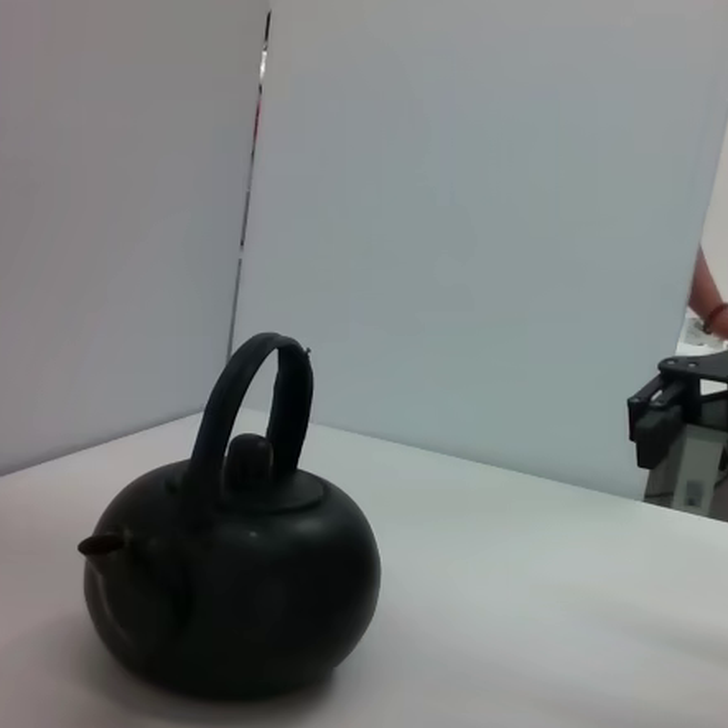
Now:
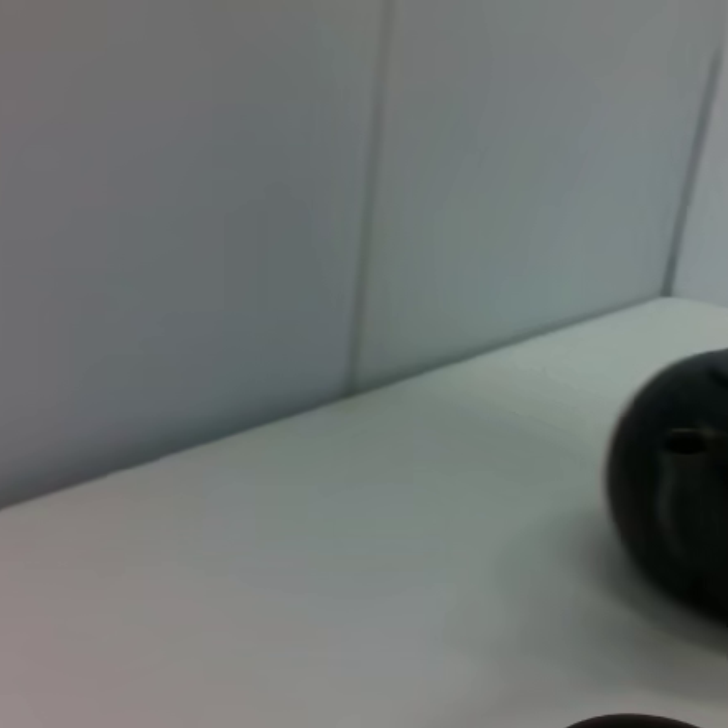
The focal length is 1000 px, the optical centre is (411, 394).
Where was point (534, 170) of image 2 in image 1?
[60, 296]
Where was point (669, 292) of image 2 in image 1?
hidden
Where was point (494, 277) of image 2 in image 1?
[25, 396]
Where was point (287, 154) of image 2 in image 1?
out of view
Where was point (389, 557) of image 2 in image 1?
out of view
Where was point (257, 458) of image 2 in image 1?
out of view
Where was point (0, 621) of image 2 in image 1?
out of view
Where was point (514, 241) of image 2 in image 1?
[45, 361]
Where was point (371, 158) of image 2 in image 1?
out of view
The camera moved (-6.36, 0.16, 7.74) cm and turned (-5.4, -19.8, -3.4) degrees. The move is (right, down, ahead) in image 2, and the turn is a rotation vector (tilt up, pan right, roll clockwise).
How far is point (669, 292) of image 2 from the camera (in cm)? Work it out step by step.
In image 1: hidden, so can't triangulate
Estimated depth ≈ 84.5 cm
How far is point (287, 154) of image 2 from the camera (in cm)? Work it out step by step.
In image 1: out of view, so can't triangulate
Estimated depth ≈ 46.1 cm
